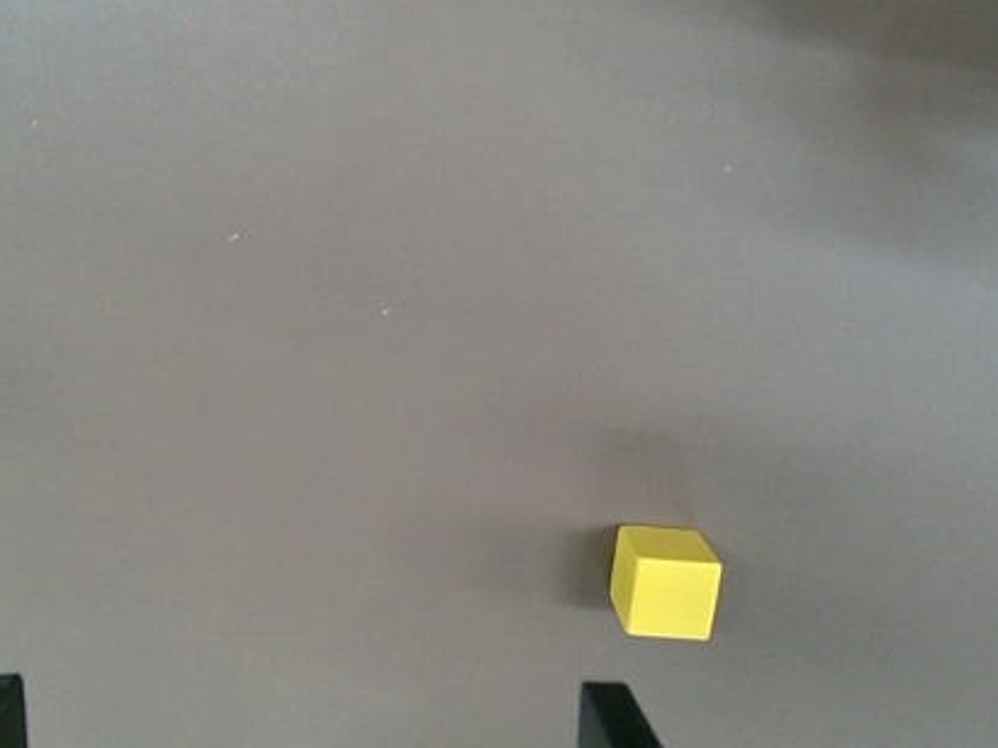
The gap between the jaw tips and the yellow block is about 42.9 centimeters.
